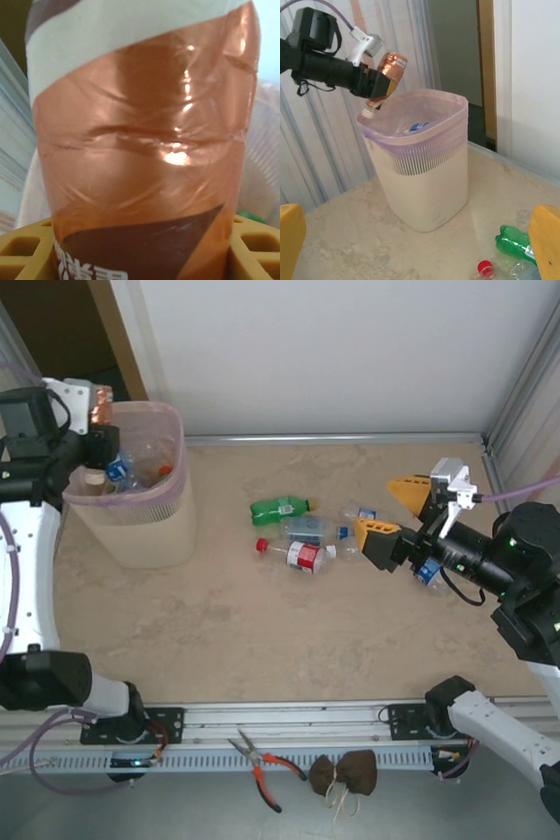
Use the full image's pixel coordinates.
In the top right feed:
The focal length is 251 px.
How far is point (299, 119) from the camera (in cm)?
77.4
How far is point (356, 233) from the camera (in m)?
0.687
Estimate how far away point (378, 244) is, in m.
0.645
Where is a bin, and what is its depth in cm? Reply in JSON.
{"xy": [429, 184], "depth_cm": 59.2}
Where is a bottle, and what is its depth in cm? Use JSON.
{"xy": [389, 71], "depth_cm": 55.2}
